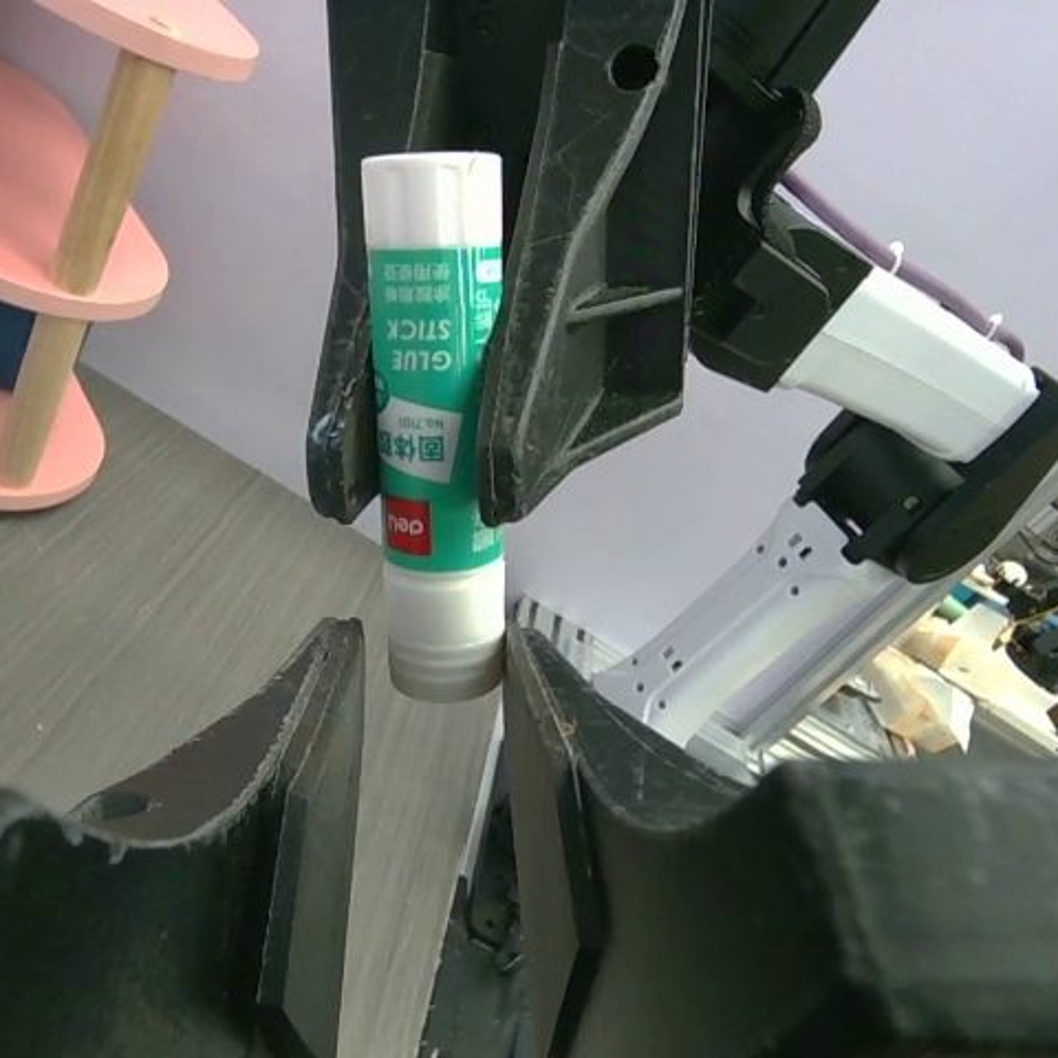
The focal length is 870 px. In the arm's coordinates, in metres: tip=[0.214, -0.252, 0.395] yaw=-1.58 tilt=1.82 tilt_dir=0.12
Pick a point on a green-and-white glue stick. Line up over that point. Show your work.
Green-and-white glue stick: pixel (433, 375)
Spot straight below the gripper: (432, 639)
Gap right in the image: about -0.023 m
Gap up in the image: about 0.000 m
Image right, in the arm's axes = (cos(yaw), sin(yaw)) = (cos(-1.58), sin(-1.58)) = (-0.009, -1.000)
Image up, in the arm's axes = (-sin(yaw), cos(yaw)) = (1.000, -0.009)
Move = gap right * image right + gap up * image up = -0.023 * (-0.009, -1.000) + 0.000 * (1.000, -0.009) = (0.000, 0.023) m
Goal = tip + move = (0.214, -0.252) + (0.000, 0.023) = (0.214, -0.229) m
Distance to move = sqrt(0.000^2 + 0.023^2) = 0.023 m
Already lined up (within 0.02 m)? 0.023 >= 0.02, so no
